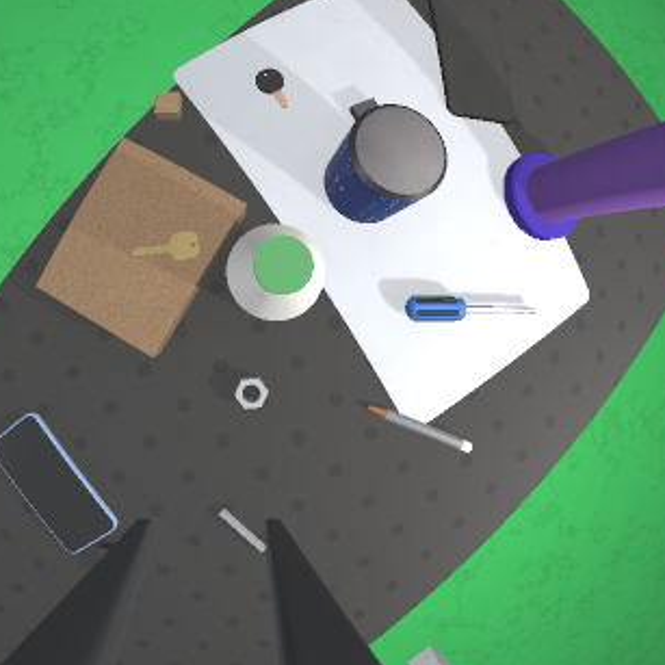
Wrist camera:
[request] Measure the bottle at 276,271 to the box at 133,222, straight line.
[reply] 18.4 cm
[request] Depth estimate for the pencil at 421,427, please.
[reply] 44.6 cm
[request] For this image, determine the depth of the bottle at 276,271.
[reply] 23.7 cm
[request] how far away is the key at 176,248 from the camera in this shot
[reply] 36.0 cm
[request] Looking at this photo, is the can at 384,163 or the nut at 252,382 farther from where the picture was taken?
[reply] The nut
